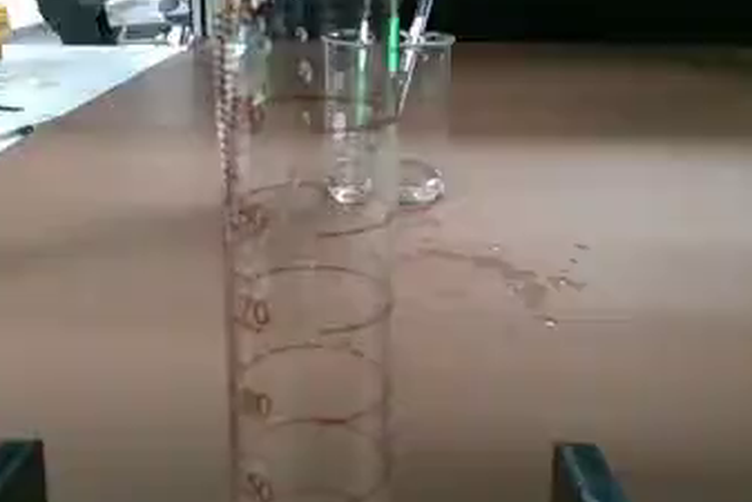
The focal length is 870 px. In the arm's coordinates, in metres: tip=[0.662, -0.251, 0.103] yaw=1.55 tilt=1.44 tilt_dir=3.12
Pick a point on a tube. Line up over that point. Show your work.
Tube: at (311, 295)
Going straight down, the gripper lands at: (304, 471)
Offset right in the image ≈ 0.003 m
Offset up in the image ≈ -0.005 m (measured in the arm's xy plane; from this camera angle, the point appears above the landing spot)
Image right, in the arm's axes = (cos(yaw), sin(yaw)) = (cos(1.55), sin(1.55)) = (0.021, 1.000)
Image up, in the arm's axes = (-sin(yaw), cos(yaw)) = (-1.000, 0.021)
Move = offset right · image right + offset up · image up = 0.003 · (0.021, 1.000) + (-0.005) · (-1.000, 0.021) = (0.005, 0.003) m
New position = tip + move = (0.662, -0.251) + (0.005, 0.003) = (0.667, -0.248) m
Length of the move = √(0.005² + 0.003²) = 0.006 m
Lined up already (within 0.02 m)? 0.006 < 0.02, so yes
